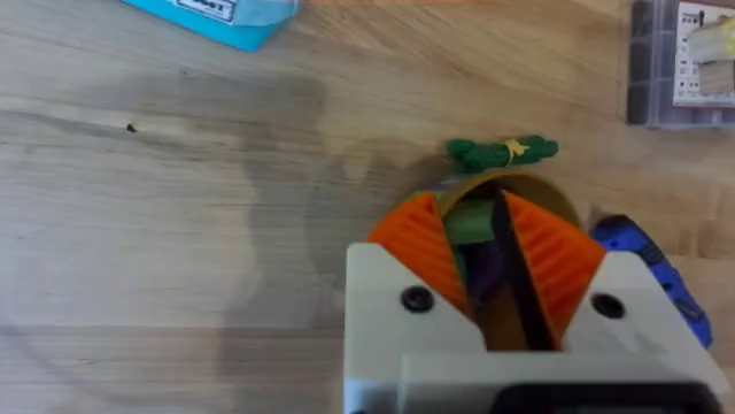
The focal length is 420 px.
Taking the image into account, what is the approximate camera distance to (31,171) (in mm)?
260

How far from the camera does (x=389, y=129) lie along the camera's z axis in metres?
0.342

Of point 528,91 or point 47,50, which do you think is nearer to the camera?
point 47,50

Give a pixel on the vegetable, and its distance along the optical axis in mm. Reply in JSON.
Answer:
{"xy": [500, 150], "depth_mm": 360}

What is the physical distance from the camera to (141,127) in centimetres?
27.9

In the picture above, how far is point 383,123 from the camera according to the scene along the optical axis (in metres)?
0.339

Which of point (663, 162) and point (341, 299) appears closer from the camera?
point (341, 299)

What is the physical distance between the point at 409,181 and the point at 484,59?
127 mm

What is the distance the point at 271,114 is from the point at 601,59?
1.078ft

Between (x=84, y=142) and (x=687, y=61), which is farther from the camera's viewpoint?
(x=687, y=61)

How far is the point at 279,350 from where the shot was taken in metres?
0.329

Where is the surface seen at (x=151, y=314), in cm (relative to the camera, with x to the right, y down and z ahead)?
(-14.9, 7.2, 29.3)

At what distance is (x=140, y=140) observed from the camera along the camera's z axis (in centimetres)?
28.0

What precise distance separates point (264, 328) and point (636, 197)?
0.406 meters

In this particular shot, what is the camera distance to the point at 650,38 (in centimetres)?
41.0

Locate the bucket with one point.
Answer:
(541, 189)

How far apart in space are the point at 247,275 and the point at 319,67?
0.166 metres

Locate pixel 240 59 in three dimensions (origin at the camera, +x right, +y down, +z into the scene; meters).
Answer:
(-0.087, -0.107, 0.296)

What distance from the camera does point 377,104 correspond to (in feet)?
1.100
